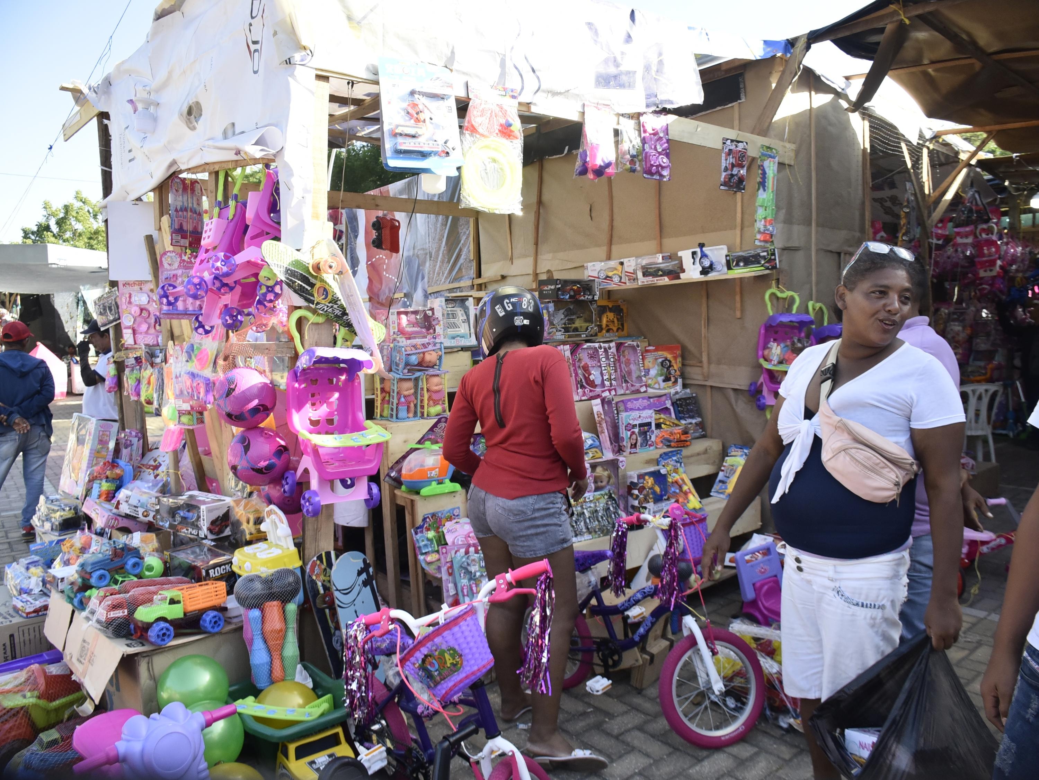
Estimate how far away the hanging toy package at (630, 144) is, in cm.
432.4
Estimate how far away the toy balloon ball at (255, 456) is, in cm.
348.4
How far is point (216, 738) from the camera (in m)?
2.773
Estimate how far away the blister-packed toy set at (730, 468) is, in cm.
515.2
